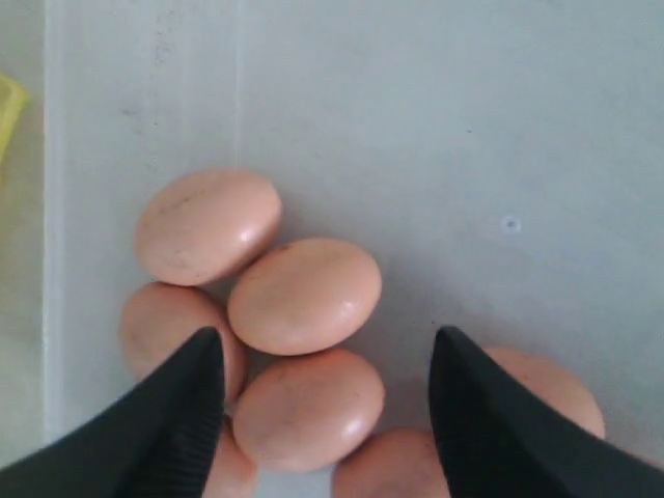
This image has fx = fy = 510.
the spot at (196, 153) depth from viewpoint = 22.6 cm.
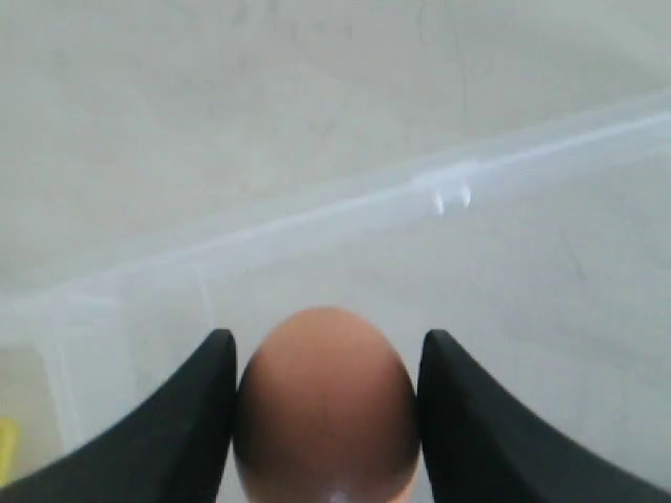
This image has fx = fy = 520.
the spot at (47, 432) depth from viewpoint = 22.7 cm.
